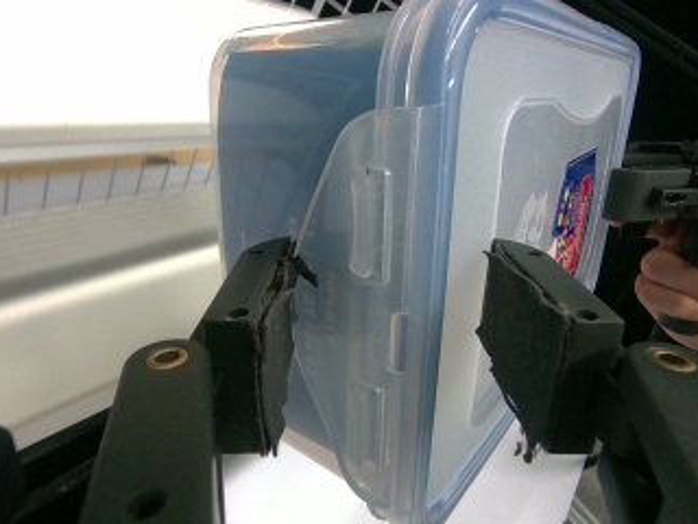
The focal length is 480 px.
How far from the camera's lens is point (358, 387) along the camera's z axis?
0.116 m

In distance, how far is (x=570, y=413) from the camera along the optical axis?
77 millimetres

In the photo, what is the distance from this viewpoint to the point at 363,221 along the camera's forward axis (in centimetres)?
9.7

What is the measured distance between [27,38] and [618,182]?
1.825ft

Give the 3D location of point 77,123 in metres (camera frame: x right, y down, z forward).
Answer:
(-0.252, -0.129, 0.436)

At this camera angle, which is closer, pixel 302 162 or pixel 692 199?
pixel 302 162

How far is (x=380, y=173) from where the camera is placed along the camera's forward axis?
9.2cm

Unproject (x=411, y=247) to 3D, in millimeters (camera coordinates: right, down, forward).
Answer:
(12, -3, 93)

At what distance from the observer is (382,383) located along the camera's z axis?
10.8cm

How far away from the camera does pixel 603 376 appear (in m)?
0.073

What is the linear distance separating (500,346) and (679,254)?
256 millimetres

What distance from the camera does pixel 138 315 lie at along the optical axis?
0.335m

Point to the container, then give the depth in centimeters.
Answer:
(494, 132), 11.6 centimeters

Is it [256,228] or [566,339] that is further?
[256,228]

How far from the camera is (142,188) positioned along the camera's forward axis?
42.9 cm

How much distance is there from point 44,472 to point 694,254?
0.325 m

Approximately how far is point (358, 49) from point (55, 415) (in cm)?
27.7
